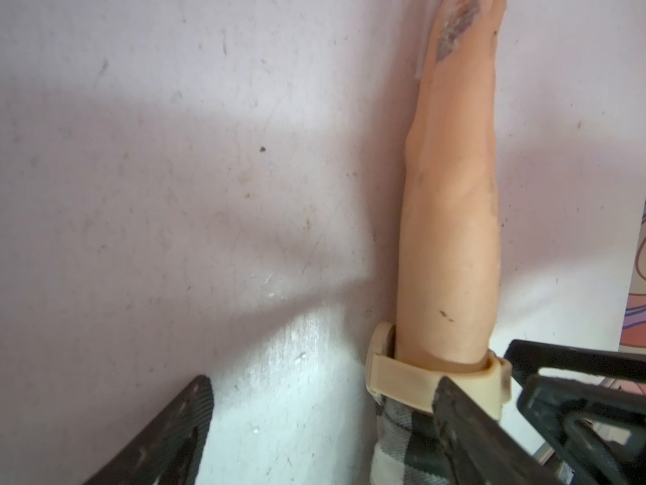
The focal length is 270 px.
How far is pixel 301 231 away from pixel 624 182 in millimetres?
460

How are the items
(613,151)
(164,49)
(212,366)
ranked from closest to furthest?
(164,49) → (212,366) → (613,151)

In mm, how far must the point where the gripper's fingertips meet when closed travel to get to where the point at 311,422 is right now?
39

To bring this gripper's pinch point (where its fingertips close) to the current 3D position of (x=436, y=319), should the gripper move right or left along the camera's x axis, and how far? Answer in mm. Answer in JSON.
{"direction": "right", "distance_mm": 48}

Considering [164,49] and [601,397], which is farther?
[601,397]

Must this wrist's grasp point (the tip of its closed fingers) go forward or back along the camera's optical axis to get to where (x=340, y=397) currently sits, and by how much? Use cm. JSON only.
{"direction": "forward", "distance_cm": 3.6}

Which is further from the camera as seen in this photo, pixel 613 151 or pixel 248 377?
pixel 613 151

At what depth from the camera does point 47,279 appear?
6.9cm

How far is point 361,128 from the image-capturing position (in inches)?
4.38

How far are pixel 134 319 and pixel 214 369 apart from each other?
3.1 centimetres

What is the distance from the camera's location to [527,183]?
0.199m

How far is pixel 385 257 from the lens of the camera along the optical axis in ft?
0.436

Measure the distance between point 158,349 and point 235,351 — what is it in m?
0.025

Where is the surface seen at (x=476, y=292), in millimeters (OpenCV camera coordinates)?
(62, 19, 111)

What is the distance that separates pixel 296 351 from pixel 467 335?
0.070 meters

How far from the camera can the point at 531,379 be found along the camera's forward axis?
0.370ft

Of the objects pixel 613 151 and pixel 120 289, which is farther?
pixel 613 151

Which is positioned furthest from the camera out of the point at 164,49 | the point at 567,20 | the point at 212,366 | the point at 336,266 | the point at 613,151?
the point at 613,151

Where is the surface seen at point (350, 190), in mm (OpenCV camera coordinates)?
(11, -20, 114)

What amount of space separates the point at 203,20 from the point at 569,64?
0.896ft

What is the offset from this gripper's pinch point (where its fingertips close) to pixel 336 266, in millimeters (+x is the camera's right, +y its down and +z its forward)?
(8, -40, 22)

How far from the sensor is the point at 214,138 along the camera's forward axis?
0.083 metres

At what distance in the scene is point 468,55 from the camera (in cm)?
10.6

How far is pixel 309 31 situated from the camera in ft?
0.306

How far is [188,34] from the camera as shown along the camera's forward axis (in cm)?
7.6

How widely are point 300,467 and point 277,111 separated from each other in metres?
0.142

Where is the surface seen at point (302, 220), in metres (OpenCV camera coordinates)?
(-0.008, -0.008, 0.105)
